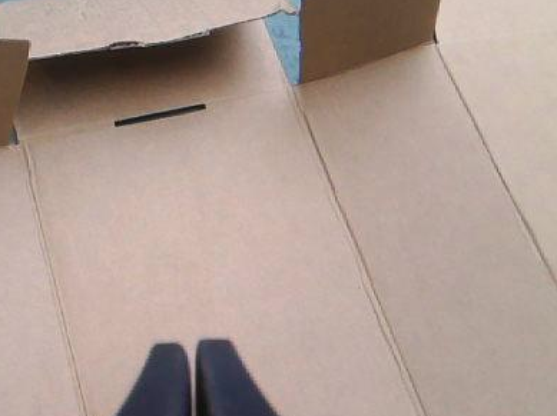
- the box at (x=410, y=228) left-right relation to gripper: right
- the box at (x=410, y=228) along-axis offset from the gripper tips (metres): 0.30
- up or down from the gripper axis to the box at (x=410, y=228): down
